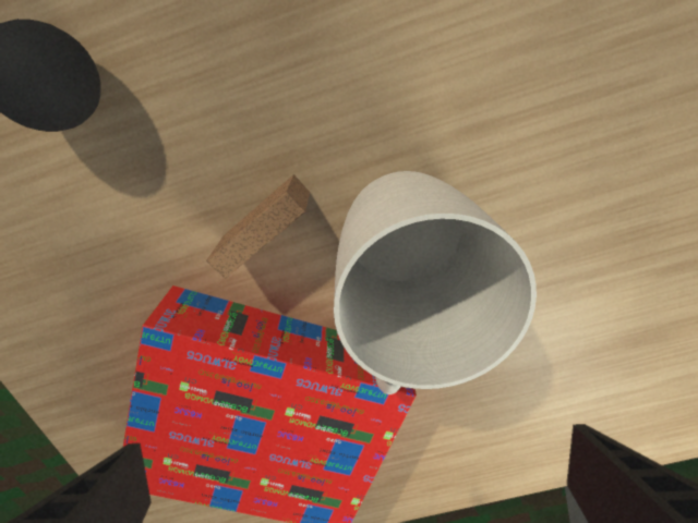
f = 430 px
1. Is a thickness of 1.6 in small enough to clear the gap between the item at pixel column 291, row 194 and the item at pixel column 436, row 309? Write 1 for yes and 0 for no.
0
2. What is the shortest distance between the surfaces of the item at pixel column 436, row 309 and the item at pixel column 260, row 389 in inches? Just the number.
0.6
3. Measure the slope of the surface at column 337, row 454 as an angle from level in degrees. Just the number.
0
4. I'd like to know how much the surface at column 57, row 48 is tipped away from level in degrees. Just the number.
63
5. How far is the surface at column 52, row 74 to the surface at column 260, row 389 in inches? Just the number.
8.5
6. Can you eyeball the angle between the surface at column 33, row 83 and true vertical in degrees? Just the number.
67
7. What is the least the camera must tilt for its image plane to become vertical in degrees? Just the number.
65
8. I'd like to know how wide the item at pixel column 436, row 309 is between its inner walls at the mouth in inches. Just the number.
3.6
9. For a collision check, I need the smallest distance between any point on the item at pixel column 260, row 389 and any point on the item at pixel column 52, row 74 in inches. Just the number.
4.7
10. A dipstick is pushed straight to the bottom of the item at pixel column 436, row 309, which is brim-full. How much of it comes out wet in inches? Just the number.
4.2
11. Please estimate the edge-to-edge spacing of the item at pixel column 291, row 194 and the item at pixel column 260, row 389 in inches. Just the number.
1.7
